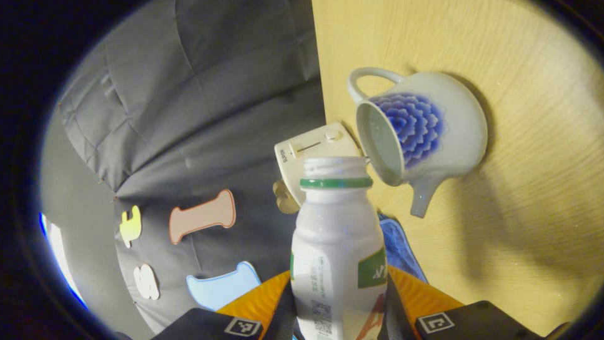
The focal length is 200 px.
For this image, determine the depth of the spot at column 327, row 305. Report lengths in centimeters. About 7.9 centimetres
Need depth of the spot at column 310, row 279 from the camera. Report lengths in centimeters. About 8.7 centimetres
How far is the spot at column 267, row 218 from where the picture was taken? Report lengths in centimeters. About 53.9 centimetres
